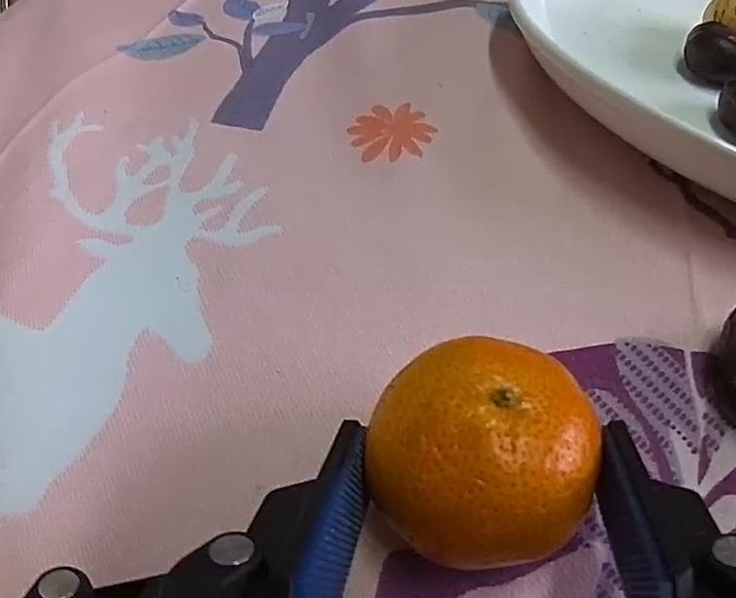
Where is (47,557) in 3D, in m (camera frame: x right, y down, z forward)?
(-0.078, 0.059, 0.116)

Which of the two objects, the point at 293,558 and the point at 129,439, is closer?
the point at 293,558

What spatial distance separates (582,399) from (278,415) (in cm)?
7.3

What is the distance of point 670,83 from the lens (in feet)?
0.748

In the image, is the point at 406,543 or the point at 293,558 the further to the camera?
the point at 406,543

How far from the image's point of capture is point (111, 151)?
0.211m

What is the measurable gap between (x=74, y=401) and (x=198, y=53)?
186 mm

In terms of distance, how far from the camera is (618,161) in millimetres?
199

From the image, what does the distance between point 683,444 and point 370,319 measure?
3.47 inches

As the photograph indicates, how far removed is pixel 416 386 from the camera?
107 millimetres

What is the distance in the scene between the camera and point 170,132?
0.221 meters

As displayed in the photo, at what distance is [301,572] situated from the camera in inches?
3.05

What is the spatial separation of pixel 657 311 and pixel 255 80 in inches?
7.32

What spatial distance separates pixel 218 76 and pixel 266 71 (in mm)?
22

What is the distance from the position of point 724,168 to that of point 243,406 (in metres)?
0.151

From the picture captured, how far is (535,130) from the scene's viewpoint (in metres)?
0.210

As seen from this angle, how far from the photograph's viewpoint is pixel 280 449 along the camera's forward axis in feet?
0.452

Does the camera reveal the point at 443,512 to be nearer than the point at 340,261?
Yes

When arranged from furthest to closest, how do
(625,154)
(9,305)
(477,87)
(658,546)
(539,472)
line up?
(477,87) > (625,154) > (9,305) > (539,472) > (658,546)

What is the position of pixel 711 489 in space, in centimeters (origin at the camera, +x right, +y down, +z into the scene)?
(8.2, 4.8, 12.3)

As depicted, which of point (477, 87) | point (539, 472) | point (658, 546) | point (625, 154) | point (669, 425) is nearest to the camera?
point (658, 546)

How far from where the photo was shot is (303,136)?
215 mm

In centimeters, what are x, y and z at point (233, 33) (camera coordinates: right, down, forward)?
(-7.2, -13.1, 27.5)
